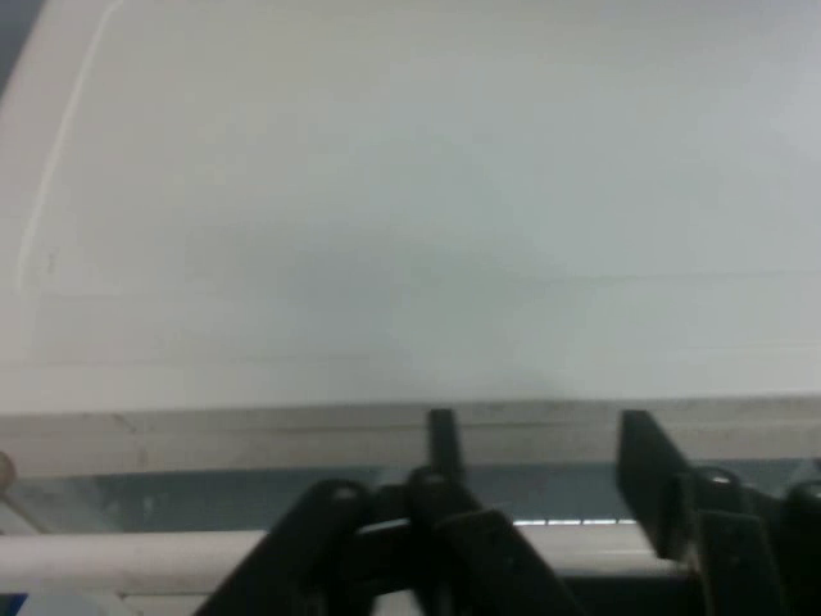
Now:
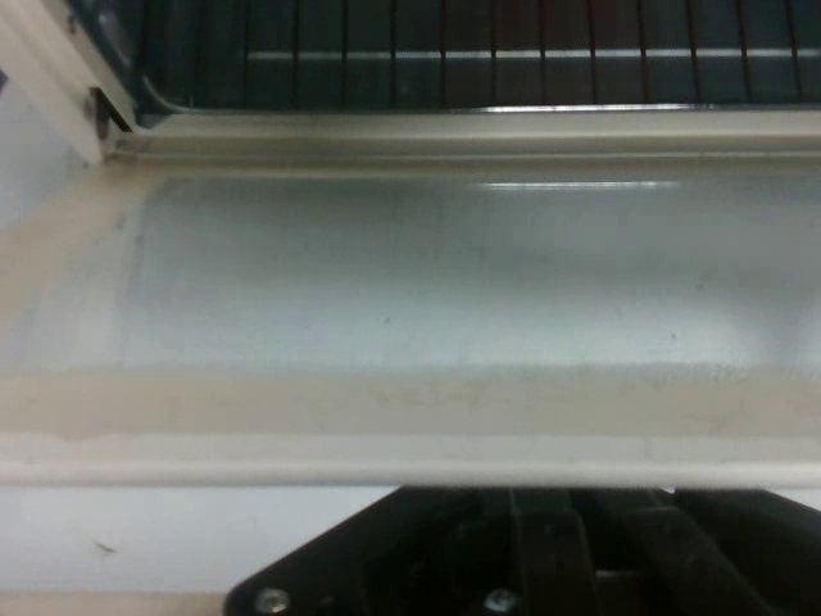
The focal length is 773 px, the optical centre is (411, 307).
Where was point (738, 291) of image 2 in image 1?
out of view
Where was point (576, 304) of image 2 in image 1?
out of view
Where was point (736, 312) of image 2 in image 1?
out of view
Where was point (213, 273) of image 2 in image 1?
out of view
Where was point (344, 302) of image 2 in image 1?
out of view
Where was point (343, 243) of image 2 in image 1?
out of view
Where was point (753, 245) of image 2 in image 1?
out of view
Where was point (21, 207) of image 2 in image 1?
out of view
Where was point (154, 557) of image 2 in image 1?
out of view
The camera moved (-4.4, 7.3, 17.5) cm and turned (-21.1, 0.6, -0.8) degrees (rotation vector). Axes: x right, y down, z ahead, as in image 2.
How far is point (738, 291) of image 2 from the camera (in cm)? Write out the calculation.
Match in image 1: out of view, so can't triangulate
Depth ≈ 38.1 cm
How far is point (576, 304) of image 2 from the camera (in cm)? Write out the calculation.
Match in image 1: out of view, so can't triangulate
Depth ≈ 38.1 cm
